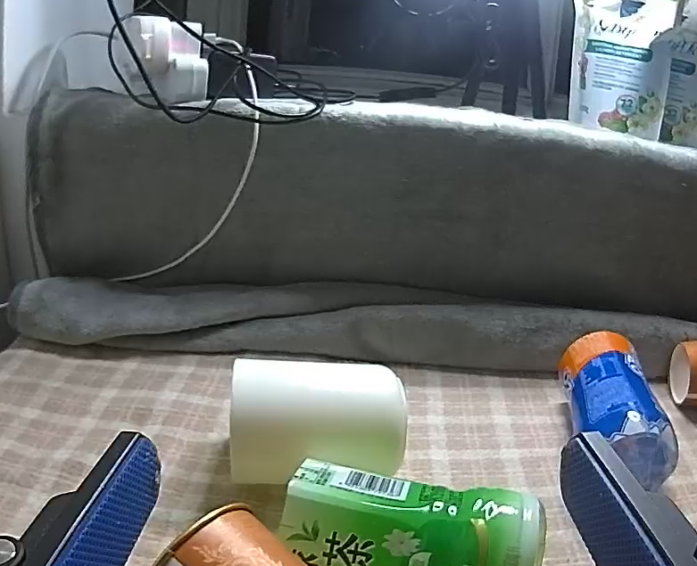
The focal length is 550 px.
What's the depth of point (404, 271) in this frame? Use cm. Leave out the unit.
=> 46.4
Point (327, 218): less than 20 centimeters from camera? Answer yes or no.
=> No
What's the camera's distance to point (150, 347)? Use cm. Leave out the unit.
=> 43.2
Could you estimate how far point (193, 44) is from the camera? Use cm. Leave out the unit.
=> 43.5
How big is the depth gap between point (336, 13) and point (376, 338)? Use cm. Leave out the unit.
=> 69.0
